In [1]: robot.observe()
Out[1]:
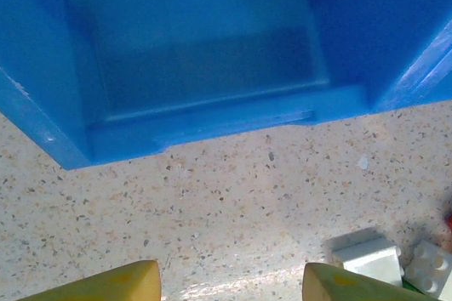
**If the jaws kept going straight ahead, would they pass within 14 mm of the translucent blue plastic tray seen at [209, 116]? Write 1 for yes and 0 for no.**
0

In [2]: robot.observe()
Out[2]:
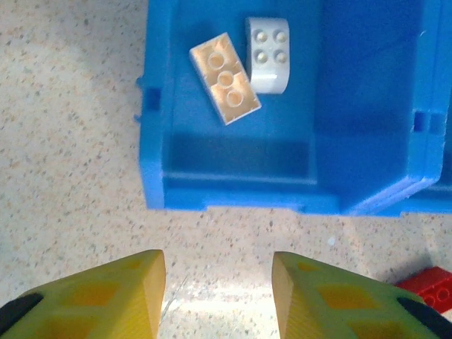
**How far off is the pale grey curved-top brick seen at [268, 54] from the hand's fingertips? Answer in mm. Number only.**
186

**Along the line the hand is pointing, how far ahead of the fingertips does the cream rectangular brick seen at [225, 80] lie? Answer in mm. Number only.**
164

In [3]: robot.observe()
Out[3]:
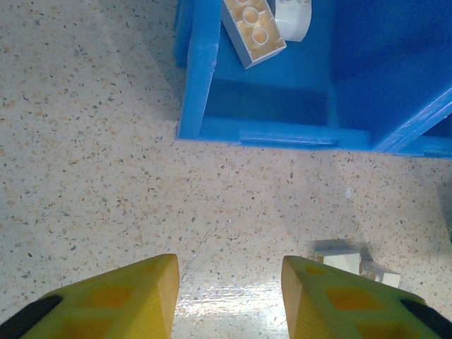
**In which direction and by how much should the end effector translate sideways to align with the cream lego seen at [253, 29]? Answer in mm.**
16 to the right

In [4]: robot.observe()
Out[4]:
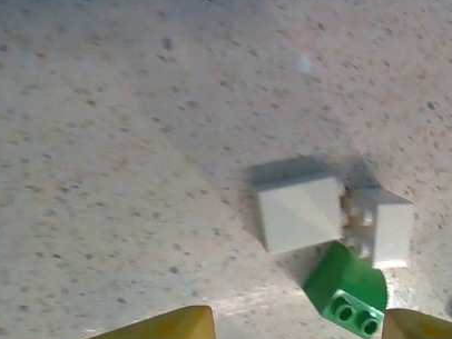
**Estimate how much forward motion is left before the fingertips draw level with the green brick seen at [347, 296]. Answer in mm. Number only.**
88

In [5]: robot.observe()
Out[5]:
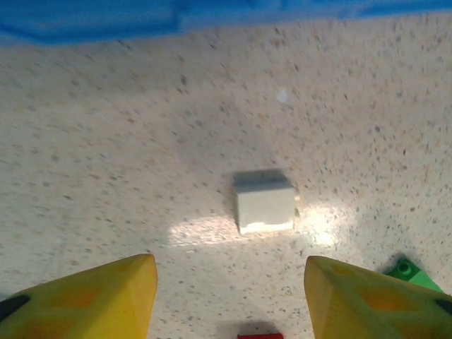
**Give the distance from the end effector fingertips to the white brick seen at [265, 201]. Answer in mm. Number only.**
90

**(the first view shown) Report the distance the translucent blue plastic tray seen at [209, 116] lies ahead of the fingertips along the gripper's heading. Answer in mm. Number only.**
72

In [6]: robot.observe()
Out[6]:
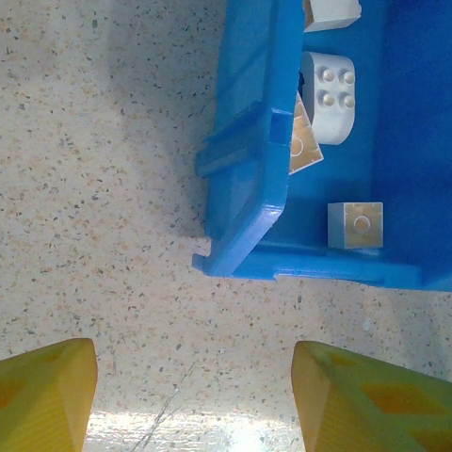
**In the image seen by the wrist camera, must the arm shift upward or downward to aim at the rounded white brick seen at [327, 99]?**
up

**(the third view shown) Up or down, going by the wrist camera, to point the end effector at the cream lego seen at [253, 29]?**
up

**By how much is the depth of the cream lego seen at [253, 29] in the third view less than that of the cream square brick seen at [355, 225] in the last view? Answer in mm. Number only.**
41

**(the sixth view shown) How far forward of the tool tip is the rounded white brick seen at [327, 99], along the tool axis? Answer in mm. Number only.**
188

